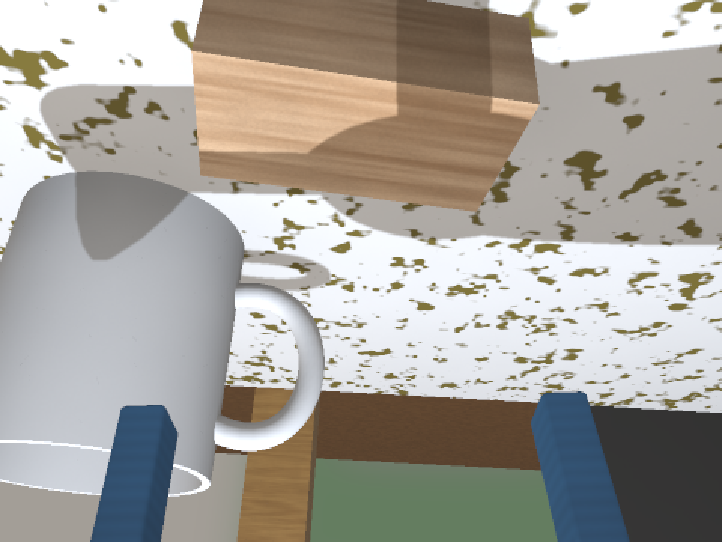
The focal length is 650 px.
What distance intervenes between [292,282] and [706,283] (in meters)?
0.180

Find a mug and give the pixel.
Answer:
(113, 337)

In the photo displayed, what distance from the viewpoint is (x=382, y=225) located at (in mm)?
251

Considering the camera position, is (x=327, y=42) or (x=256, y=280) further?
(x=256, y=280)

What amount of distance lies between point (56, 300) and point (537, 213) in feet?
0.550

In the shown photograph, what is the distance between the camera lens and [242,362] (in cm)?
38.7

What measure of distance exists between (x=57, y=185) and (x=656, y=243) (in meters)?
0.224

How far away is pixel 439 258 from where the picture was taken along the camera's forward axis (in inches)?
10.67

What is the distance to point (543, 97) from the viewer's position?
18.8 cm

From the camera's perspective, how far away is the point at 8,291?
8.29 inches

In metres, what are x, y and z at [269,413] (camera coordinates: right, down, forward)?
(-0.261, 0.407, 1.858)

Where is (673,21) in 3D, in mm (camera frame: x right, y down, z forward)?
(78, -63, 164)

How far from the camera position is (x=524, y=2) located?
0.161 m

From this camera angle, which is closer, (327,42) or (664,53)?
(327,42)

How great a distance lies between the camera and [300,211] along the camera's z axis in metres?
0.245

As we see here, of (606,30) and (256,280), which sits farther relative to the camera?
(256,280)

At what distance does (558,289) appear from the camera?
0.292 m

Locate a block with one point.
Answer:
(363, 97)

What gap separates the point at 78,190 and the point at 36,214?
1.7 centimetres
